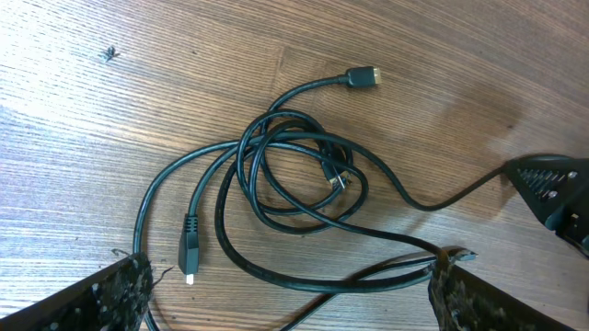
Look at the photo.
How much more forward travel do the fingers need to be level with the plug near (x=189, y=237)? -> 10.3 cm.
How far to the side of the end effector does the plug near (x=189, y=237) lie? -> 7.8 cm left.
